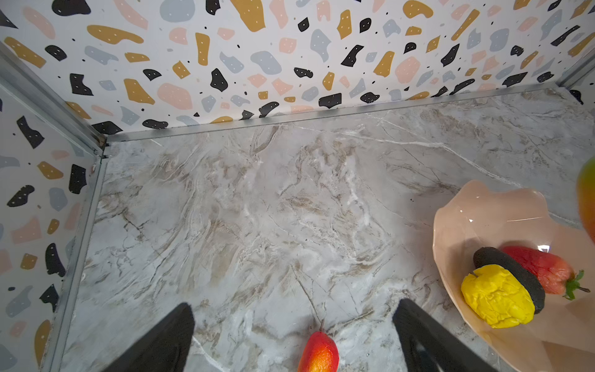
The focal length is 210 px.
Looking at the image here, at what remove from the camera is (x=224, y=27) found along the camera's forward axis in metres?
0.336

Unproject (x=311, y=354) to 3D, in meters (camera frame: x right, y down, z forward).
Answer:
(0.021, 0.186, 0.259)

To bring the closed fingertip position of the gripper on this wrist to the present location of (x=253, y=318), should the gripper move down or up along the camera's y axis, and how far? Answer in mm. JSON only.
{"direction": "down", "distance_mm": 121}

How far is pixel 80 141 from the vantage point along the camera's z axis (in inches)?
16.77

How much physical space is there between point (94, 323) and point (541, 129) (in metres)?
0.932

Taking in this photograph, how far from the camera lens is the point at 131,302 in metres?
0.313

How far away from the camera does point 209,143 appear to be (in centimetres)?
44.1

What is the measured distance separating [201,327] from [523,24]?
79.6 centimetres

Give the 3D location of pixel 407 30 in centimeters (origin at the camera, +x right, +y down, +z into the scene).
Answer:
(21.4, -28.9, 39.5)

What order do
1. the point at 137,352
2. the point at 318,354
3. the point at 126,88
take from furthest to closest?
1. the point at 126,88
2. the point at 318,354
3. the point at 137,352

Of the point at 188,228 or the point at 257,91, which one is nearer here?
the point at 188,228

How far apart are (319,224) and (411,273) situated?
0.166 meters

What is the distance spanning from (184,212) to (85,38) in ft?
0.931

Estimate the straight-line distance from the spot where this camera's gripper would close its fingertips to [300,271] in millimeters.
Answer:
252

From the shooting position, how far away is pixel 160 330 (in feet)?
0.245

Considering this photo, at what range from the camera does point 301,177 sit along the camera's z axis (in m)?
0.412

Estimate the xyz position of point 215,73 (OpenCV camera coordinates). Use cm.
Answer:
(-14.9, -21.3, 39.6)

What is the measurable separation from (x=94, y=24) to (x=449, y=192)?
2.102 feet

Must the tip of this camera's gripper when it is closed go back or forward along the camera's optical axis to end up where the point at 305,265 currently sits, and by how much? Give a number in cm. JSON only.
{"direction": "forward", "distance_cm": 24.7}

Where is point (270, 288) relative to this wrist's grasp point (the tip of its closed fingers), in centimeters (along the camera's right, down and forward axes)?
(-3.7, 8.7, 23.2)

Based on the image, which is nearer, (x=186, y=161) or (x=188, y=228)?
(x=188, y=228)

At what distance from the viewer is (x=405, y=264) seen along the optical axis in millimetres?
346

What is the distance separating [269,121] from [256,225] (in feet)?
0.776

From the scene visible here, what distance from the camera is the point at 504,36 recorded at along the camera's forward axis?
441 mm

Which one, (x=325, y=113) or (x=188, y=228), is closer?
(x=188, y=228)

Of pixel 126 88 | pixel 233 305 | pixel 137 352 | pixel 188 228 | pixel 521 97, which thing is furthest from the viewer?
pixel 521 97

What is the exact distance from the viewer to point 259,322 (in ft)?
1.005
